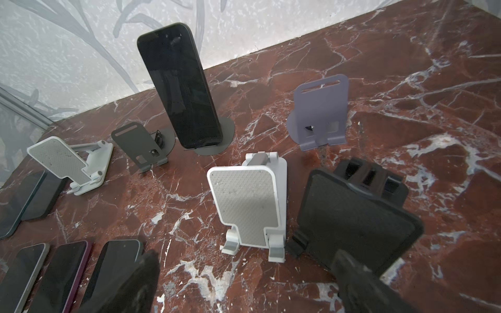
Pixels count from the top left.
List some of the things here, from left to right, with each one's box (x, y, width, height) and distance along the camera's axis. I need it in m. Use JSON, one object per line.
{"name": "black smartphone", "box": [21, 172, 47, 49], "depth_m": 0.370}
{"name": "white phone stand", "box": [27, 136, 86, 59], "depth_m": 0.317}
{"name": "black smartphone", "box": [29, 240, 62, 73], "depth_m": 0.252}
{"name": "black smartphone", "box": [81, 240, 62, 65], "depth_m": 0.247}
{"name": "dark gray phone stand", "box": [111, 122, 64, 51], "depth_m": 0.315}
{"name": "black smartphone", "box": [137, 23, 86, 126], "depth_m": 0.211}
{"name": "dark gray phone stand", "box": [194, 117, 41, 38], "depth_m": 0.329}
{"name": "white phone stand", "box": [207, 152, 80, 111], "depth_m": 0.167}
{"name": "black phone stand", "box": [285, 158, 139, 118], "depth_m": 0.119}
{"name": "dark gray phone stand", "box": [287, 74, 62, 77], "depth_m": 0.218}

